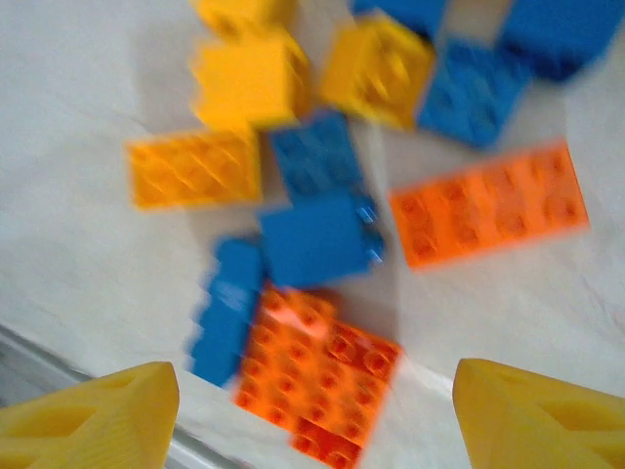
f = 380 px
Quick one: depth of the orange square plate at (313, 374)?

16.4 centimetres or so.

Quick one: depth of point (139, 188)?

18.0 centimetres or so.

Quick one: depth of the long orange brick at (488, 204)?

13.9 centimetres or so.

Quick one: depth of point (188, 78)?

19.0 centimetres or so.

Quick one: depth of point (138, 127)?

20.1 centimetres or so.

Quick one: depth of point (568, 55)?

11.8 centimetres or so.

